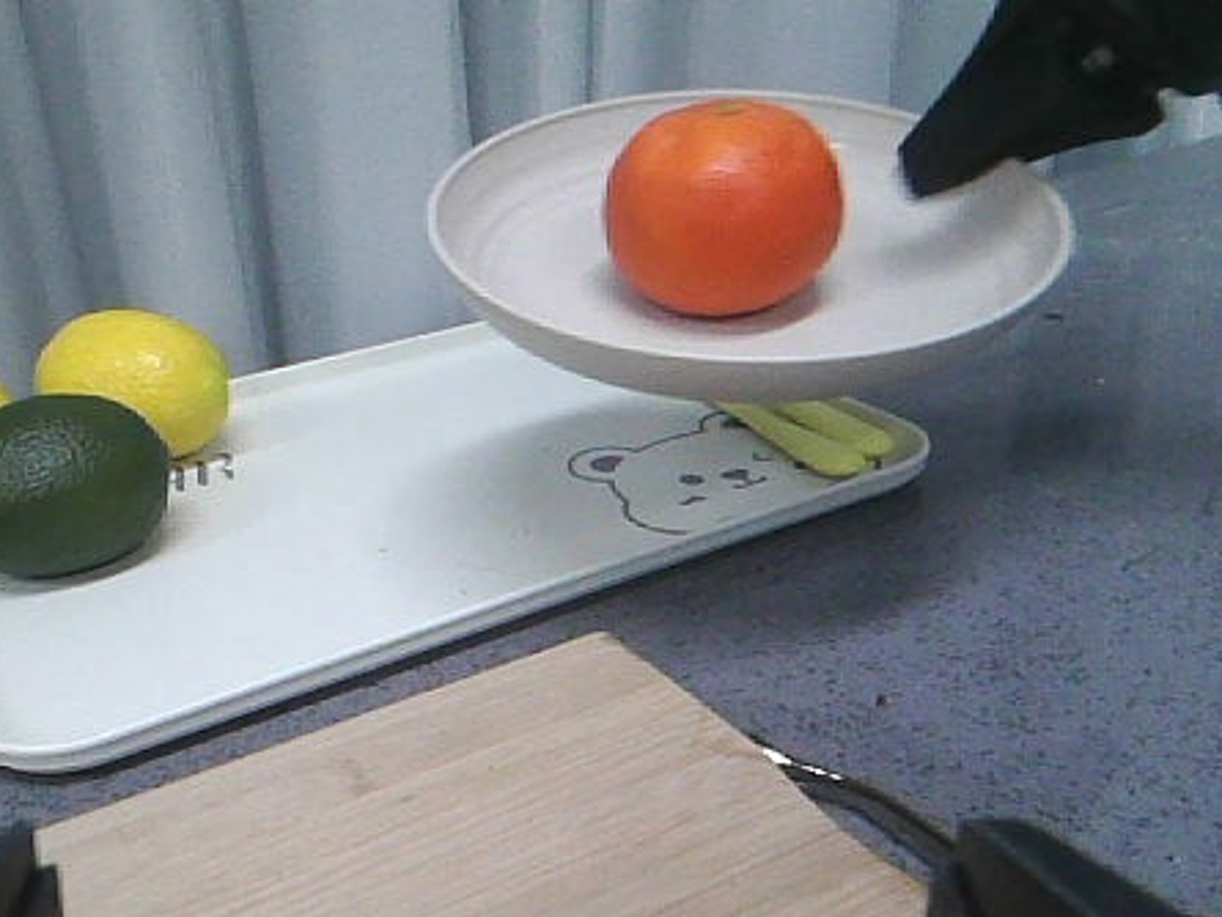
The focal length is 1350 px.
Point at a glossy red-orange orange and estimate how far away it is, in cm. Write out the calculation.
Pixel: (723, 190)
Endpoints: (605, 207), (841, 207)
Size in pixels = 841 - 605 = 236 px
Actual size ≈ 6.9 cm
Distance = focal length * actual size / size in pixels = 1350 * 6.9 / 236 = 39.5 cm
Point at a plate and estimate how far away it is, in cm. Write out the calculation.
Pixel: (932, 275)
Endpoints: (435, 245), (1072, 245)
Size in pixels = 1072 - 435 = 637 px
Actual size ≈ 19.3 cm
Distance = focal length * actual size / size in pixels = 1350 * 19.3 / 637 = 40.9 cm
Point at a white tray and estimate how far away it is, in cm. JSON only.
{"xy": [407, 495], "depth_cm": 54.3}
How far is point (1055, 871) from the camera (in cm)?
9.9
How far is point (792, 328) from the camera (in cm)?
41.8
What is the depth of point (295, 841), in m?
0.340
